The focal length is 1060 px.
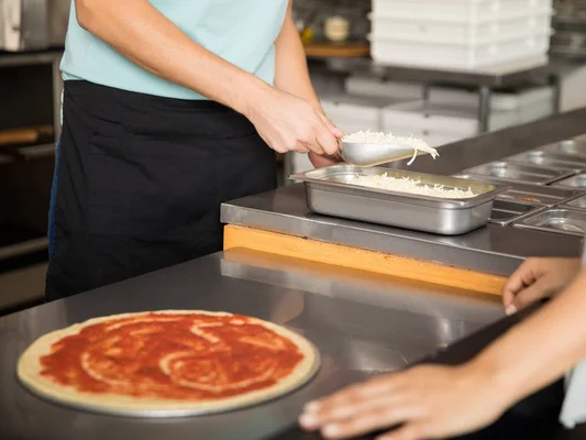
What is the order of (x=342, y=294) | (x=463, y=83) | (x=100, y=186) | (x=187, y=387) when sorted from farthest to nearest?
(x=463, y=83)
(x=100, y=186)
(x=342, y=294)
(x=187, y=387)

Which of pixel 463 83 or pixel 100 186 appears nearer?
pixel 100 186

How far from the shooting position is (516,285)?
5.35ft

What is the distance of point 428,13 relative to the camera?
4.08 metres

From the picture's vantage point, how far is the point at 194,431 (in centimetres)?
119

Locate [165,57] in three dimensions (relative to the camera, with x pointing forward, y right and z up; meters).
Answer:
(2.02, -0.24, 0.31)

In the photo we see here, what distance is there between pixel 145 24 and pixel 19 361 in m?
0.84

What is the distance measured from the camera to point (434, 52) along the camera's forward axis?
414 cm

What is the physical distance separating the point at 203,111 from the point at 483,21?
205 cm

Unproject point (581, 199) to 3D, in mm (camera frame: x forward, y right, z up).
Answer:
(2145, 583, 41)

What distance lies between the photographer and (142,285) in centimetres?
174

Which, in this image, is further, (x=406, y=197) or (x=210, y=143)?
(x=210, y=143)

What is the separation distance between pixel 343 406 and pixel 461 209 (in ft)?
2.31

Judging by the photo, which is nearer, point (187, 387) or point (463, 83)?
point (187, 387)

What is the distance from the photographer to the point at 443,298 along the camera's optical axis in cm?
171

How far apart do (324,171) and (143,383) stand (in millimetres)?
811

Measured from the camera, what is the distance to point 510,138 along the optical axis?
9.43ft

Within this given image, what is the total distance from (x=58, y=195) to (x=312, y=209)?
0.64 m

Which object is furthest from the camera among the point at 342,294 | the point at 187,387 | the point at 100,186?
the point at 100,186

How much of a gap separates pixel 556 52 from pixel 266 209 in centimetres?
299

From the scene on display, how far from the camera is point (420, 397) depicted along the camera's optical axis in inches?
46.2

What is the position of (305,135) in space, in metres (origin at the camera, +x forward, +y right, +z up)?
(1.92, 0.02, 0.15)

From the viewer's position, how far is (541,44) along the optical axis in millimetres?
4448
